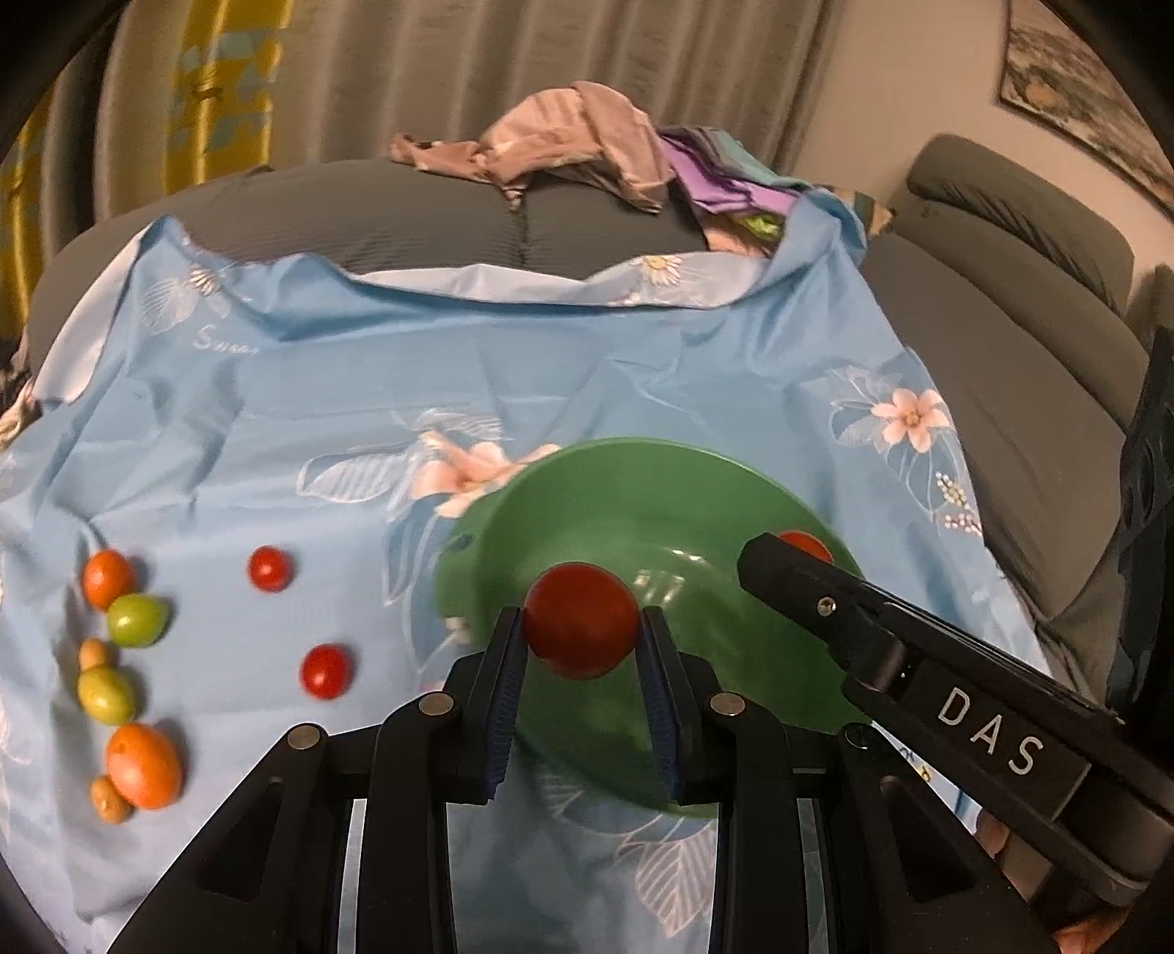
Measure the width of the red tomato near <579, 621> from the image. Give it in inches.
1.2

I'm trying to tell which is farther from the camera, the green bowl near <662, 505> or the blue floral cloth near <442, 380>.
blue floral cloth

